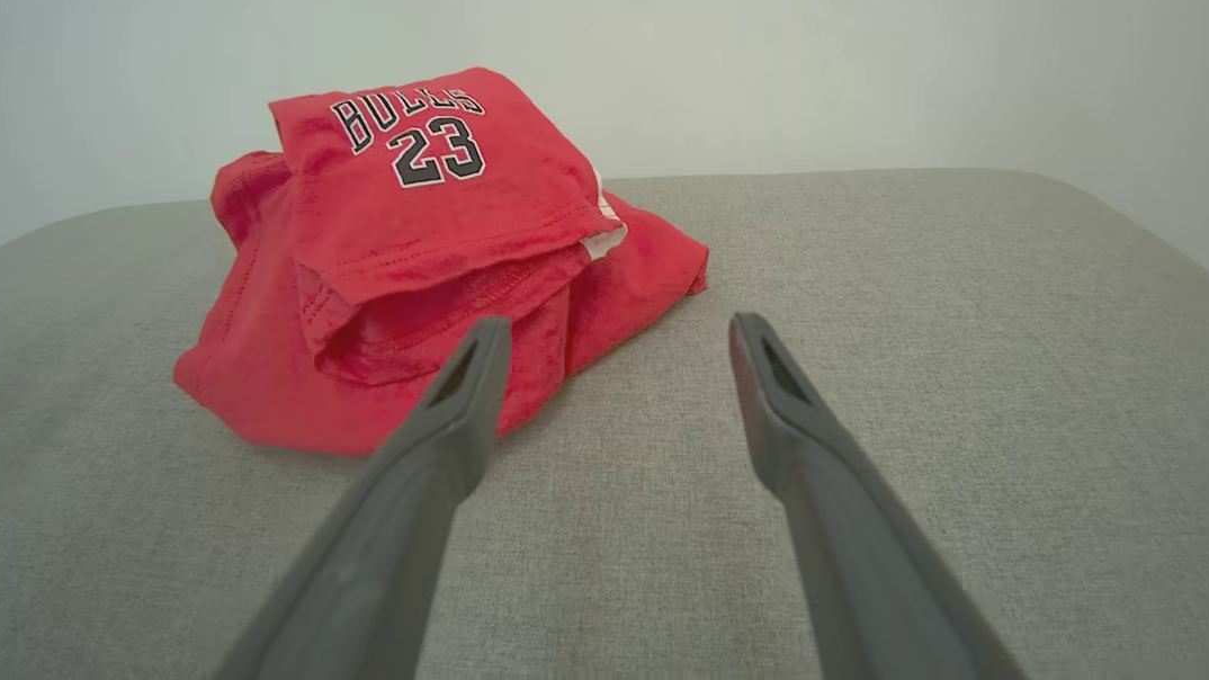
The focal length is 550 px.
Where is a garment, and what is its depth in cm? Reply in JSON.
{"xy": [426, 220], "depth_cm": 21.6}
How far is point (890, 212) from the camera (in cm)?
40.4
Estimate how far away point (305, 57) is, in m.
0.59
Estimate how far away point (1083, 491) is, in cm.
20.9
